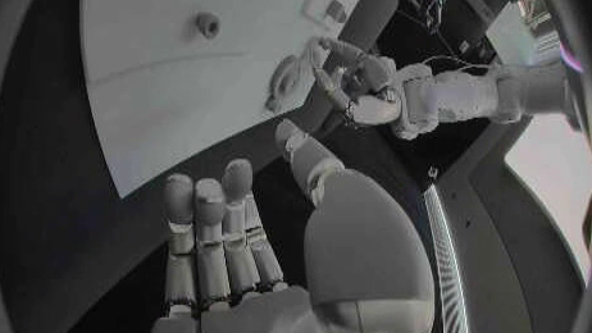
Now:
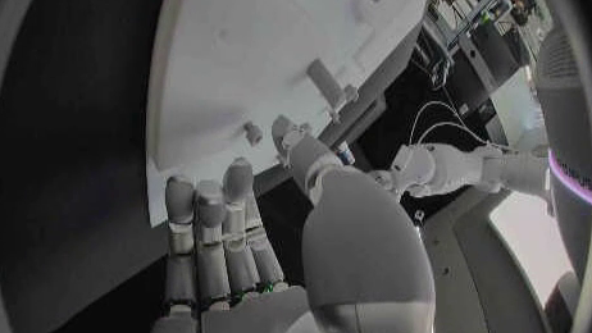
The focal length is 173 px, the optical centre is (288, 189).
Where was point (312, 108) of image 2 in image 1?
[294, 31]
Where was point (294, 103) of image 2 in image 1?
[265, 8]
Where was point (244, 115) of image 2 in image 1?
[194, 8]
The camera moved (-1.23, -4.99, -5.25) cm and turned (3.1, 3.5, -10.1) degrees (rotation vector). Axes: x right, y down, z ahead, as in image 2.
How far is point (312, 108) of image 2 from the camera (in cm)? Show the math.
In image 1: (294, 31)
Lens distortion: too large to triangulate
Depth ≈ 24.4 cm
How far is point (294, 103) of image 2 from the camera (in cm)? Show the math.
In image 1: (265, 8)
Lens distortion: too large to triangulate
Depth ≈ 18.1 cm
